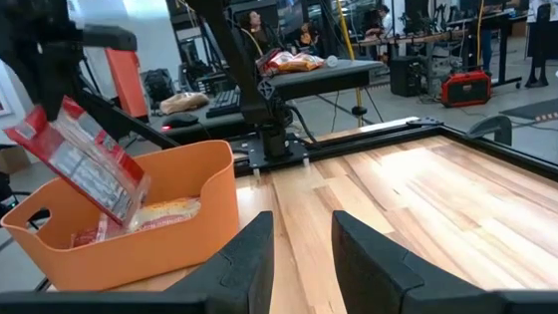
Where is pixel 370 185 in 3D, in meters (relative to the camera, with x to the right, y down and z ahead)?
(0.153, 0.049, 0.541)

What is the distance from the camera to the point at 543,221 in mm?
379

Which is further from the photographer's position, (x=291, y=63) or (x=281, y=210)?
(x=291, y=63)

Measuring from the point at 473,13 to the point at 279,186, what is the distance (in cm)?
413.3

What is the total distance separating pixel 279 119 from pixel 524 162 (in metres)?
0.430

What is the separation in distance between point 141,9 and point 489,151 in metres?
4.673

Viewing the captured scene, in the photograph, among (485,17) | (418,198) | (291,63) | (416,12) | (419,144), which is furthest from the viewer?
(416,12)

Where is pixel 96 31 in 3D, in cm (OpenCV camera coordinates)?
(-18.8, -12.9, 32.9)

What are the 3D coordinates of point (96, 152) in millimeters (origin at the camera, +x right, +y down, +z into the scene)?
(-228, -6, 396)

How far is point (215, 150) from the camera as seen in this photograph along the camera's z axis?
0.508 meters

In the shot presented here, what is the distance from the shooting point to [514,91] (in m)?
3.865

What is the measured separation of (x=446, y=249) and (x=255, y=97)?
42.2cm

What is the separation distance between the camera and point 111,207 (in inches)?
15.19

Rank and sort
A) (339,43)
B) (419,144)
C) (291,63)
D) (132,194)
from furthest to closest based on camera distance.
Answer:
(339,43) → (291,63) → (419,144) → (132,194)

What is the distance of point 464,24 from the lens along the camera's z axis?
3.658m

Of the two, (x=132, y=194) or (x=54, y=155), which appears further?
(x=132, y=194)

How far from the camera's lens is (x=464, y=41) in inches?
147.23

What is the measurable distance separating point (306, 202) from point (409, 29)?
4.374 metres

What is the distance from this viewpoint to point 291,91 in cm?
97.5

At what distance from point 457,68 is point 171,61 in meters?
3.652

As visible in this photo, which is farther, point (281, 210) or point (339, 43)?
point (339, 43)

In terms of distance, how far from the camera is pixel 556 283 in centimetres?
29.4

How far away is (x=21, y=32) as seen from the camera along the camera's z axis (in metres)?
0.313
